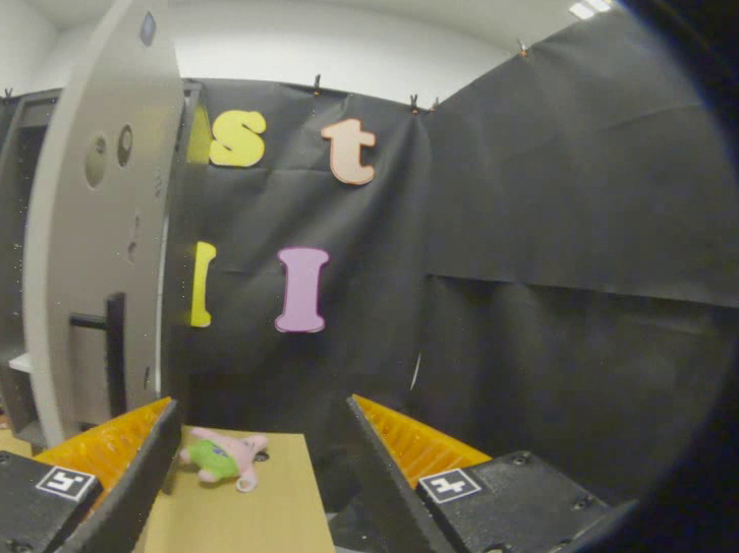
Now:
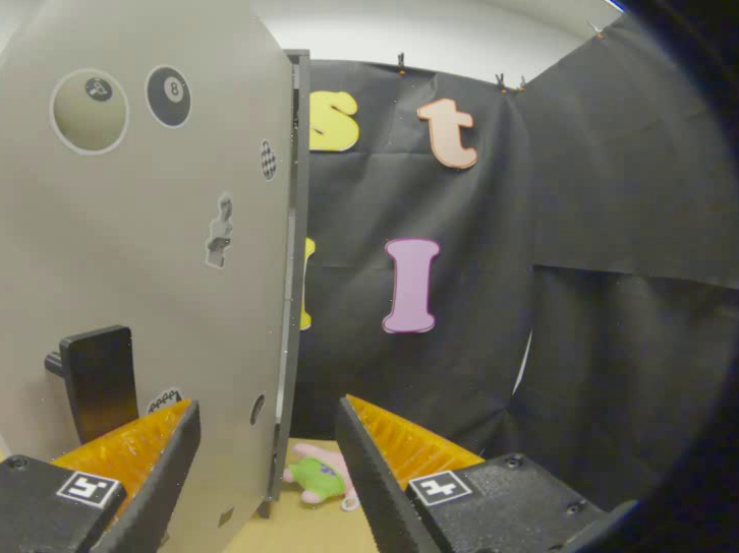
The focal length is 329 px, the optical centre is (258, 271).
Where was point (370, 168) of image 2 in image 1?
[271, 182]
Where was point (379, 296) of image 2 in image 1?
[272, 298]
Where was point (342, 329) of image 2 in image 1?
[237, 327]
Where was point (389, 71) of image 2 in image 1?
[303, 92]
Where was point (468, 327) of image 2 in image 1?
[362, 329]
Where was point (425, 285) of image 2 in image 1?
[315, 289]
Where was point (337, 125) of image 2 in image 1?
[245, 142]
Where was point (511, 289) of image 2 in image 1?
[403, 294]
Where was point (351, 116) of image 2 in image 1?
[259, 134]
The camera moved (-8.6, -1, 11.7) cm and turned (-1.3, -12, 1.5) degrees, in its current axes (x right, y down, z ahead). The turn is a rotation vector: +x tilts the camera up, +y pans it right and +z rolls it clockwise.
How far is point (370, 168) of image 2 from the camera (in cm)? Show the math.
Match in image 1: (271, 182)
Lens distortion: too large to triangulate
Depth ≈ 88.9 cm
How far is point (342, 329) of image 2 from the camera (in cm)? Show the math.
Match in image 1: (237, 327)
Lens distortion: too large to triangulate
Depth ≈ 94.8 cm
